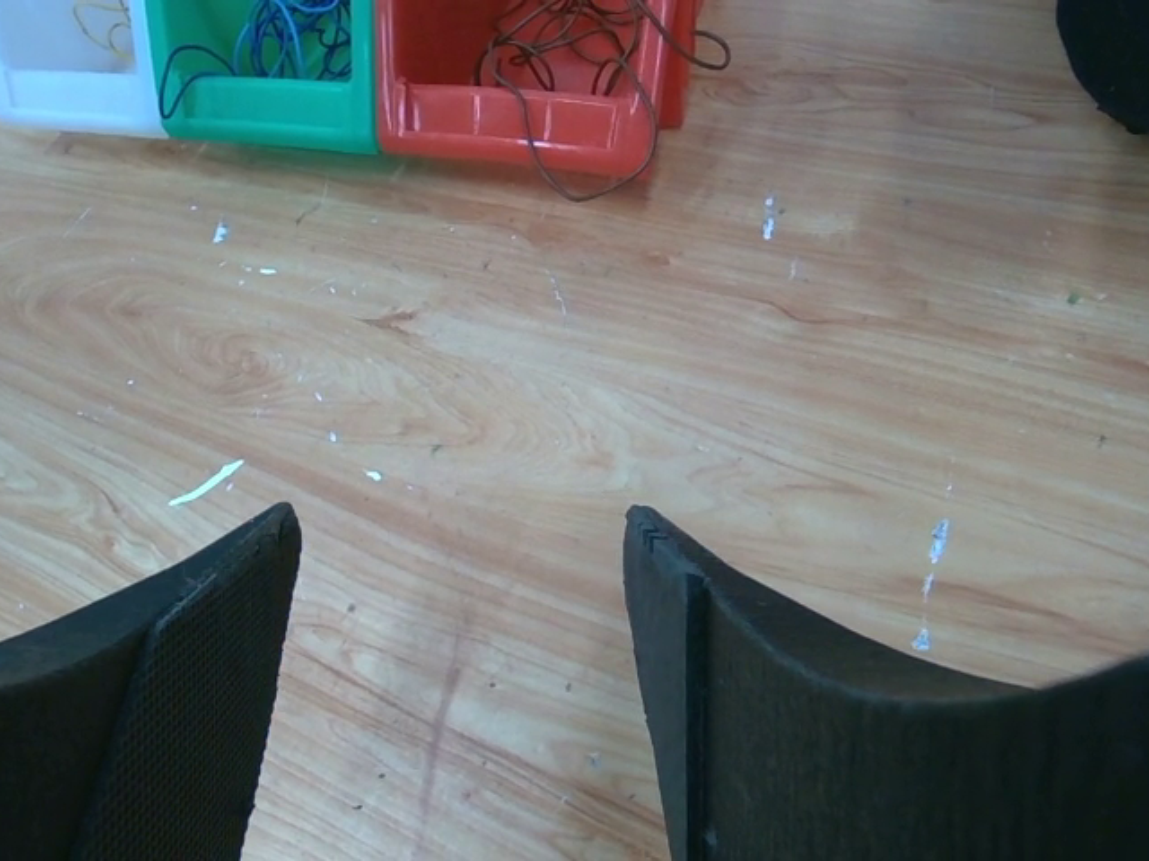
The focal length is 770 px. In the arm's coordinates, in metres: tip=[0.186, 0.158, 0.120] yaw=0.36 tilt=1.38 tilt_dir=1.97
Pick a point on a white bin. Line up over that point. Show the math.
White bin: at (65, 85)
Spot straight below the gripper: (554, 659)
Error right in the image ≈ -0.235 m
Error up in the image ≈ 0.288 m
Image right, in the arm's axes = (cos(yaw), sin(yaw)) = (cos(0.36), sin(0.36)) = (0.936, 0.352)
Image up, in the arm's axes = (-sin(yaw), cos(yaw)) = (-0.352, 0.936)
Move = error right · image right + error up · image up = -0.235 · (0.936, 0.352) + 0.288 · (-0.352, 0.936) = (-0.321, 0.187) m
New position = tip + move = (0.186, 0.158) + (-0.321, 0.187) = (-0.135, 0.345) m
Distance to move = √((-0.321)² + 0.187²) = 0.371 m
Lined up to begin with (within 0.02 m)? 0.371 ≥ 0.02, so no
